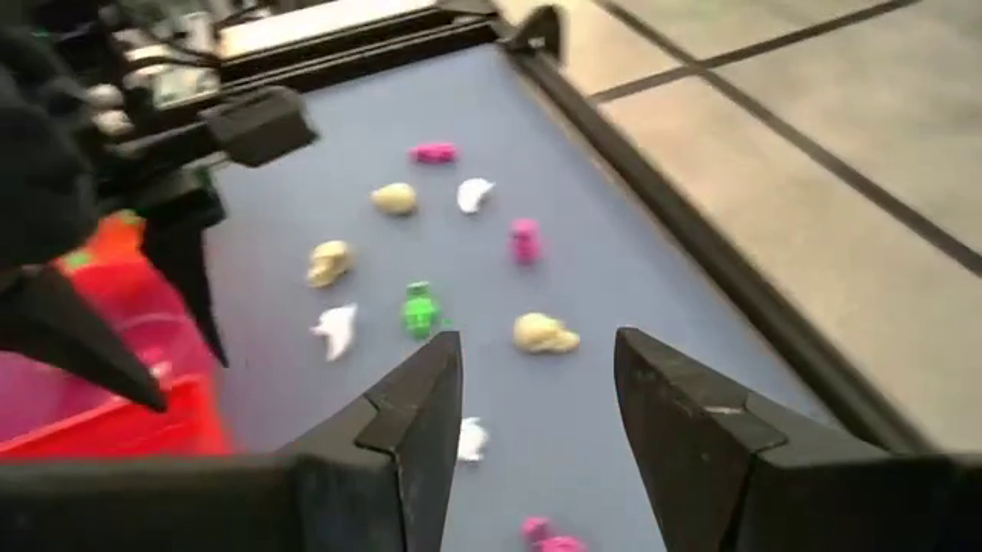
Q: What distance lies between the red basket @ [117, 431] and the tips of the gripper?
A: Roughly 23.3 centimeters
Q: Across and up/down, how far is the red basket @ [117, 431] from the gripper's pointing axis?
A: 18.7 centimeters to the left, 9.7 centimeters down
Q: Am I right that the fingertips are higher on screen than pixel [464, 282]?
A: No
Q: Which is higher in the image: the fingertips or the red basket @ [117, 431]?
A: The fingertips
